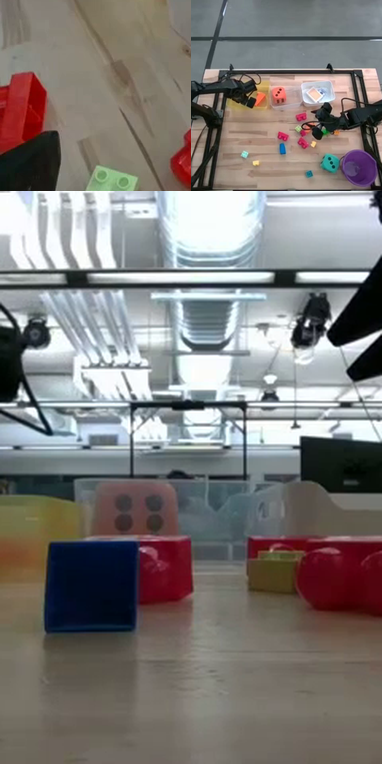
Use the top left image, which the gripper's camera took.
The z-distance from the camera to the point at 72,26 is 37 cm.
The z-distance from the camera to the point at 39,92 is 30 cm.
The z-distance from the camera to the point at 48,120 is 30 cm.
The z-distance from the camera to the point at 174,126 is 28 cm.
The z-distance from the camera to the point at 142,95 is 30 cm.
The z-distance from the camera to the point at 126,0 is 38 cm.
